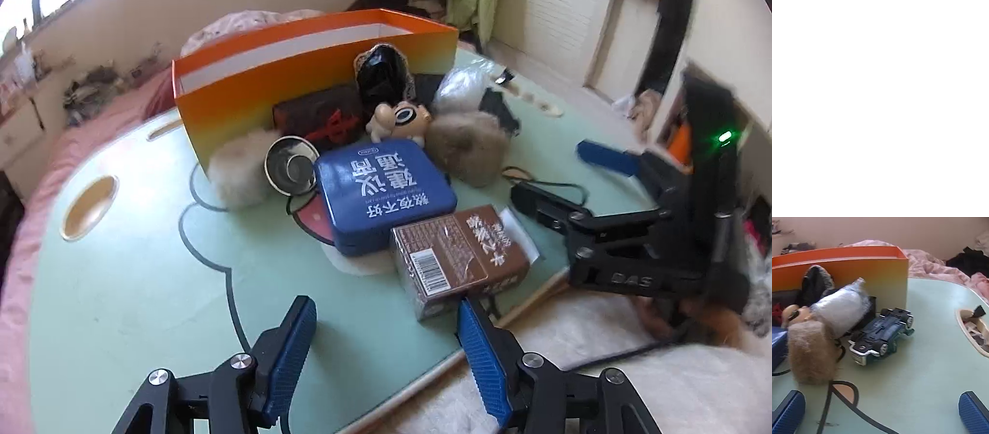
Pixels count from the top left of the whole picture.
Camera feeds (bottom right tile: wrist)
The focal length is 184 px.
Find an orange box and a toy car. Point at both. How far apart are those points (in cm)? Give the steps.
Orange box: pixel (857, 268), depth ~ 18.9 cm
Toy car: pixel (882, 334), depth ~ 14.6 cm
Difference in the image plane ~ 7.9 cm
Depth difference = 18.9 - 14.6 = 4.3 cm
Total distance = sqrt(difference in the image plane**2 + depth difference**2) = sqrt(7.9**2 + 4.3**2) = 9.0 cm
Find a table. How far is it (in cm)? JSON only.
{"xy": [927, 391], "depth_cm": 12.8}
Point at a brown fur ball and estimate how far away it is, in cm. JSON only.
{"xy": [811, 354], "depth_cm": 11.6}
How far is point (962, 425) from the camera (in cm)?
10.3
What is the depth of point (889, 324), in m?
0.157
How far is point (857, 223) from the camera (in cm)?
122.8
